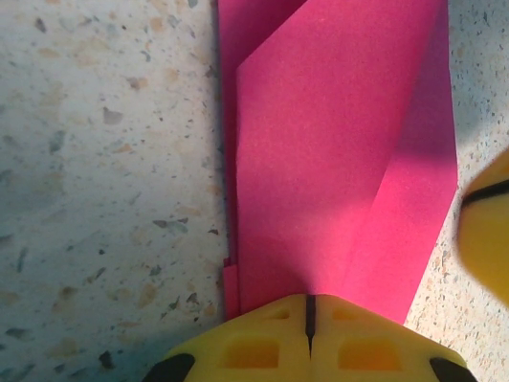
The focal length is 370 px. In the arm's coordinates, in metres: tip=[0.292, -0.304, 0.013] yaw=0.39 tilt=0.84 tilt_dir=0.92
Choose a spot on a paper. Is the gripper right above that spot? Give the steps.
Paper: at (341, 137)
Going straight down, the gripper lands at: (299, 308)
Offset right in the image ≈ 0.001 m
Offset up in the image ≈ 0.044 m
Image right, in the arm's axes = (cos(yaw), sin(yaw)) = (cos(0.39), sin(0.39)) = (0.925, 0.380)
Image up, in the arm's axes = (-sin(yaw), cos(yaw)) = (-0.380, 0.925)
Move = offset right · image right + offset up · image up = 0.001 · (0.925, 0.380) + 0.044 · (-0.380, 0.925) = (-0.016, 0.041) m
New position = tip + move = (0.292, -0.304) + (-0.016, 0.041) = (0.276, -0.263) m
Length of the move = √((-0.016)² + 0.041²) = 0.044 m
Lined up (within 0.02 m)? 0.044 ≥ 0.02, so no
